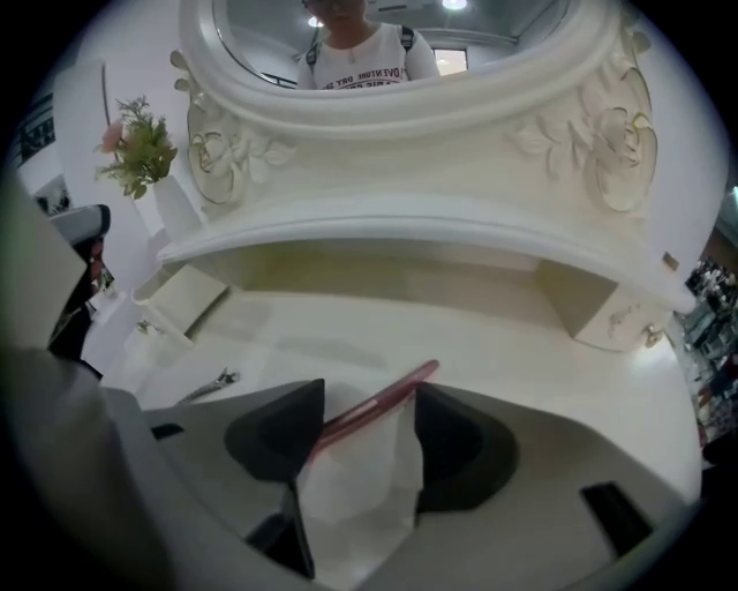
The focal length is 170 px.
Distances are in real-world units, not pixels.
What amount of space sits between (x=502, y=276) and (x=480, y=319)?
3.19 inches

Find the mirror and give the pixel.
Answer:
(404, 40)

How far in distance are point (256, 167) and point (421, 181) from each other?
214 millimetres

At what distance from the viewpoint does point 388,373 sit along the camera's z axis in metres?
0.119

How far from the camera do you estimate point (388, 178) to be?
0.533 feet

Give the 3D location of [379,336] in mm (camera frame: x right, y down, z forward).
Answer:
(7, 34, 143)

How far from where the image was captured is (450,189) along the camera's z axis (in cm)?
15.3

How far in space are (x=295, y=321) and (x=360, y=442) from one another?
11.9cm

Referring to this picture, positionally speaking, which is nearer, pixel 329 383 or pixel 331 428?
pixel 331 428

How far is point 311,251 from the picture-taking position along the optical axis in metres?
0.248

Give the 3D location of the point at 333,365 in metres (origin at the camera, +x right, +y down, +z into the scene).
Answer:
(-0.029, 0.053, 0.127)

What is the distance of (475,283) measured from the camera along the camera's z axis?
176 millimetres

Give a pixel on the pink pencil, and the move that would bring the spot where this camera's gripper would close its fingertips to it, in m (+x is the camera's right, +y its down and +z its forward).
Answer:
(375, 403), offset (0.009, 0.013, -0.010)

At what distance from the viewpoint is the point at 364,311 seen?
164mm

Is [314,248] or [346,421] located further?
[314,248]

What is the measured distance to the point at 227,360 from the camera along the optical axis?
133mm

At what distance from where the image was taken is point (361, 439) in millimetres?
89

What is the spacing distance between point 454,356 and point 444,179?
0.542 feet

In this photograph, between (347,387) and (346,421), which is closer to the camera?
(346,421)
